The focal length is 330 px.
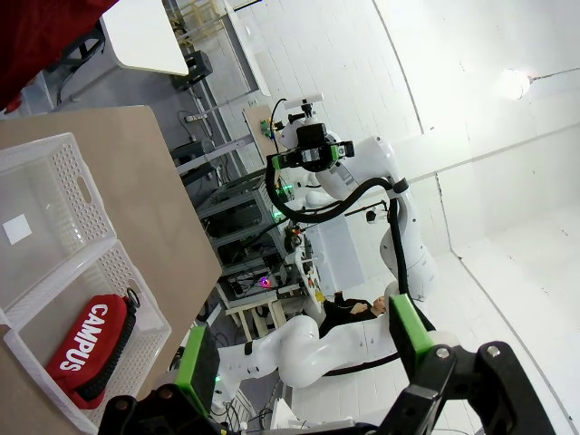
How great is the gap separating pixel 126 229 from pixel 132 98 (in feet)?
7.244

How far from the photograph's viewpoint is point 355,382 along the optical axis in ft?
9.361

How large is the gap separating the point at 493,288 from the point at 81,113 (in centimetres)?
381.8

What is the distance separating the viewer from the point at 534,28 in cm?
286.5

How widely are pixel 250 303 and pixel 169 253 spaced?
80.04 inches

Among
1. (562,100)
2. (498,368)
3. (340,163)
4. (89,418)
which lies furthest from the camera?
(562,100)

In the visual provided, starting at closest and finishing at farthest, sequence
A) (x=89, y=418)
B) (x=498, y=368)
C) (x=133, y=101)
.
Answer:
1. (x=498, y=368)
2. (x=89, y=418)
3. (x=133, y=101)

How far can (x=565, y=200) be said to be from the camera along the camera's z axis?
3616 mm

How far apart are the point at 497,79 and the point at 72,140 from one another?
4374 mm

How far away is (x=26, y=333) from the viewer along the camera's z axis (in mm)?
348

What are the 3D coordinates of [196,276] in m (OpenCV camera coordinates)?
(-0.274, 0.154, 0.913)

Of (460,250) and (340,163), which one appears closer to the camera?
(340,163)

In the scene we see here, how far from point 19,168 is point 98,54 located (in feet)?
6.644

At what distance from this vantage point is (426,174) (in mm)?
3875

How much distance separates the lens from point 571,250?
9.393 feet

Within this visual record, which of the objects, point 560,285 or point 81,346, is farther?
point 560,285

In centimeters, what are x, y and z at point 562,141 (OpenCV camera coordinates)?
(374.7, -112.7, 334.2)

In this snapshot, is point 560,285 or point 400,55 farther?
point 400,55

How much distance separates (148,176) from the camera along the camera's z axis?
82.3cm

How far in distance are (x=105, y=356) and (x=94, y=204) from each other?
267mm

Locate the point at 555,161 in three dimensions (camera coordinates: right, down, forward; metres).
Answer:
(3.663, -0.855, 3.472)

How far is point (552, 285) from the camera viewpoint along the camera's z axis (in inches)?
103.66

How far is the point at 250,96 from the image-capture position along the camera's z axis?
3.845 metres
